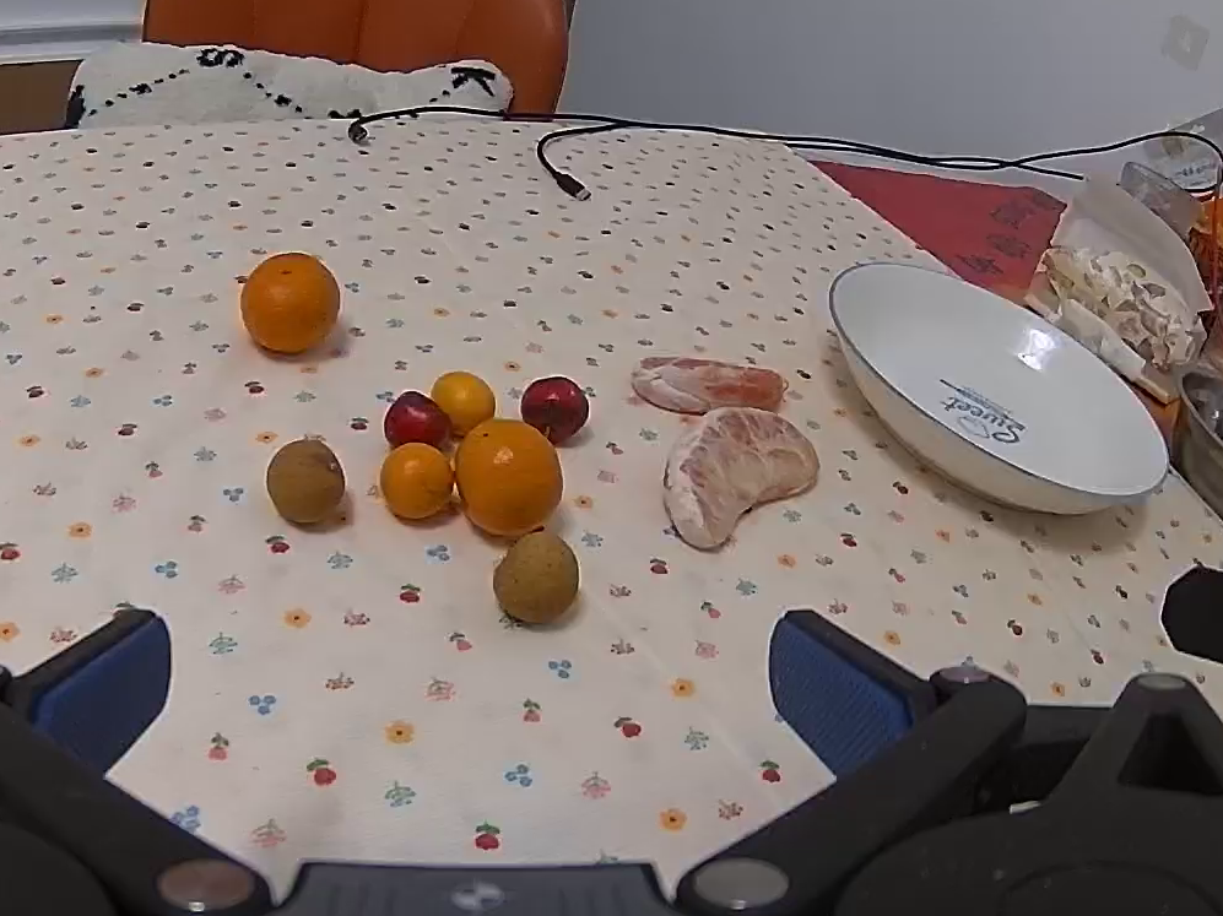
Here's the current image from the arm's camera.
which is longer irl, the bigger orange @ x=288, y=305 or the brown-green fruit @ x=534, y=581
1. the bigger orange 2. the brown-green fruit
Answer: 1
Pretend the robot grabs the bigger orange @ x=288, y=305 and brings it to the white bowl @ x=977, y=383. Does the gripper carry it left or right in the frame?
1. left 2. right
Answer: 2
The brown-green fruit @ x=534, y=581 is fixed. To meet it, should the white bowl @ x=977, y=383 go farther from the camera or closer to the camera? Pick one of those two.
1. closer 2. farther
Answer: 1
The bigger orange @ x=288, y=305 is where the brown-green fruit @ x=534, y=581 has to end up. Which way does it move, left or right?
1. right 2. left
Answer: 2
Up or down: where is the white bowl @ x=977, y=383 in the image relative to the brown-green fruit @ x=534, y=581?
1. down 2. up
Answer: 2
In the image, to move the brown-green fruit @ x=534, y=581 to the bigger orange @ x=288, y=305, is the direction down or up?
1. down 2. up
Answer: 2
